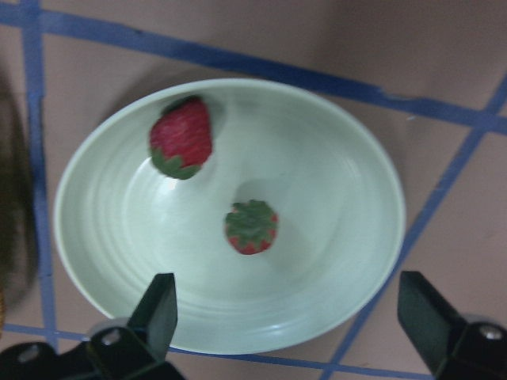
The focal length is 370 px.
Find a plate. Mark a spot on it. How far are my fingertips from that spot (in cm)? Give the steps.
Where the fingertips would meet: at (286, 278), depth ≈ 15.9 cm
Plate: at (291, 150), depth ≈ 20.1 cm
Forward = object depth - fingertip depth = 20.1 - 15.9 = 4.2 cm
Right of the fingertips ≈ 0.5 cm
Down from the fingertips ≈ -5.9 cm
Straight-line distance = √(forward² + right² + down²) = √(4.2² + 0.5² + (-5.9)²) = 7.3 cm
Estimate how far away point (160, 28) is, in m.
0.173
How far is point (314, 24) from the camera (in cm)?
17.3
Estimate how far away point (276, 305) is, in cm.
26.3
